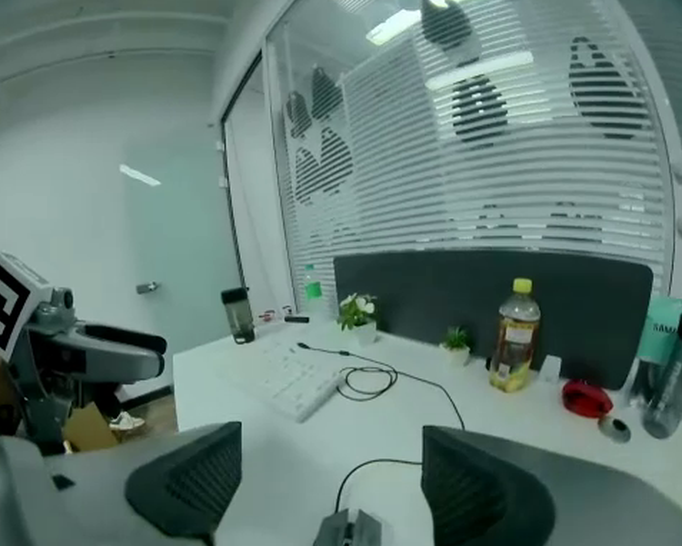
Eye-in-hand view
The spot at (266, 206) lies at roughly 155.2 cm from the camera.
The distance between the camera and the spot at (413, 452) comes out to 22.0 cm.
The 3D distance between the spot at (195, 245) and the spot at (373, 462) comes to 189.3 cm.
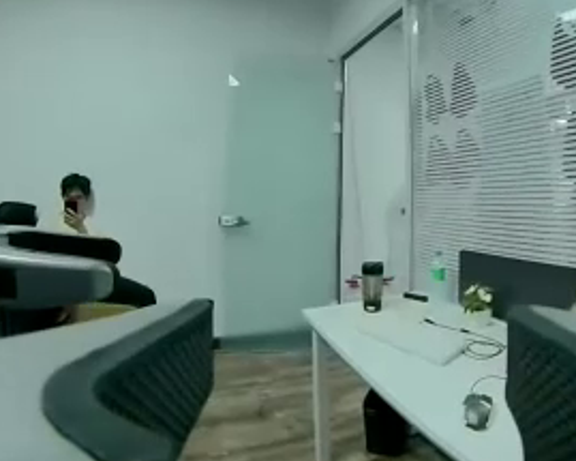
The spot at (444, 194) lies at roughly 135.0 cm from the camera.
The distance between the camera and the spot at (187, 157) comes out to 229.6 cm.
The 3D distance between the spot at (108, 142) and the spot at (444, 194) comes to 219.0 cm.
